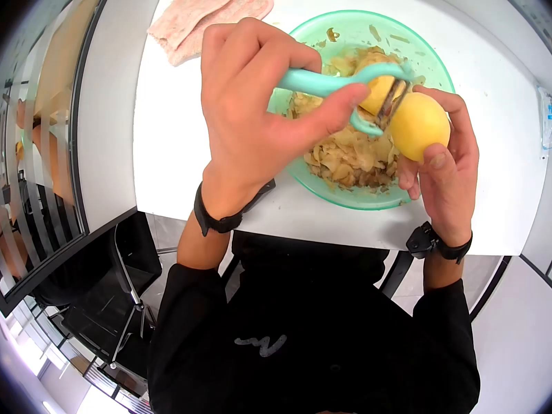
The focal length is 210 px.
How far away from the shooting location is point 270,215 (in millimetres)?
320

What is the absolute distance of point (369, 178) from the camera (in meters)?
0.233

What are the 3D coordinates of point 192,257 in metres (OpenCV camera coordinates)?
(-0.126, 0.075, 0.296)

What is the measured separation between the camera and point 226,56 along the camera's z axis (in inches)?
4.03

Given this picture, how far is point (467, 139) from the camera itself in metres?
0.119

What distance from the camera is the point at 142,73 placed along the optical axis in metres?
0.254

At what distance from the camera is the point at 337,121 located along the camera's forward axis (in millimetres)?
117

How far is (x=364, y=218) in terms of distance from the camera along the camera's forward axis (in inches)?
11.87

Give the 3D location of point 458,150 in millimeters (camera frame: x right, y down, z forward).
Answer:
(165, -51, 134)

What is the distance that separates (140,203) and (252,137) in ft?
1.070

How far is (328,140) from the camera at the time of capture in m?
0.235

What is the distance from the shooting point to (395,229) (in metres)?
0.304

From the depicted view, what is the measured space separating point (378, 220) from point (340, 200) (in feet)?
0.403

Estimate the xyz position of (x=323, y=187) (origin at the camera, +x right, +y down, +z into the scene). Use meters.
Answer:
(0.051, -0.021, 0.221)
